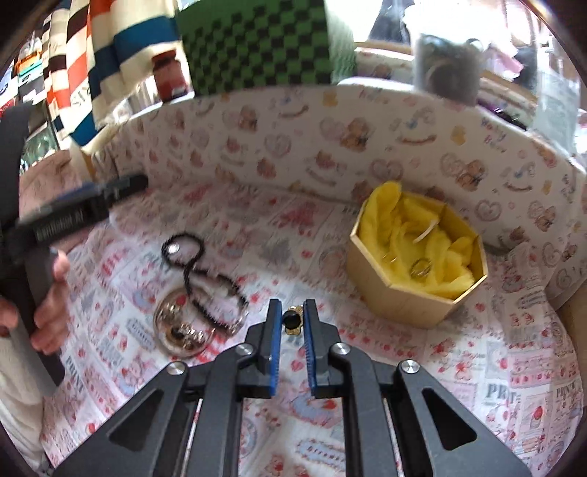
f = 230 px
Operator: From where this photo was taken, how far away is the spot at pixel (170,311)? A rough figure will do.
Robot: 0.17 m
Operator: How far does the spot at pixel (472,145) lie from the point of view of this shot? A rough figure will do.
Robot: 0.15 m
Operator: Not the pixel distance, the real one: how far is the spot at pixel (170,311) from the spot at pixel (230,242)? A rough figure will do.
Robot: 0.09 m
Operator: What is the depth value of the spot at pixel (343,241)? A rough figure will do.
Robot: 0.21 m
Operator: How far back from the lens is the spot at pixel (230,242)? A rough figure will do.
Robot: 0.23 m
